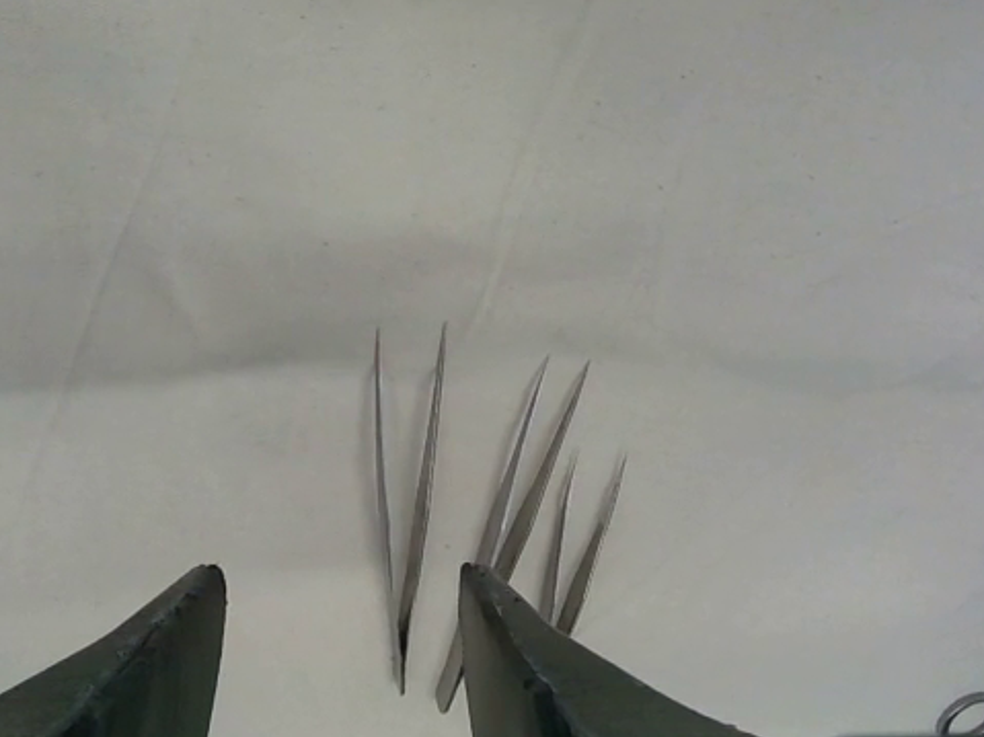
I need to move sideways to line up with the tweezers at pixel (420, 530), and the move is 1.9 cm right.
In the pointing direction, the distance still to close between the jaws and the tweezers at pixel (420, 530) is 6.3 cm.
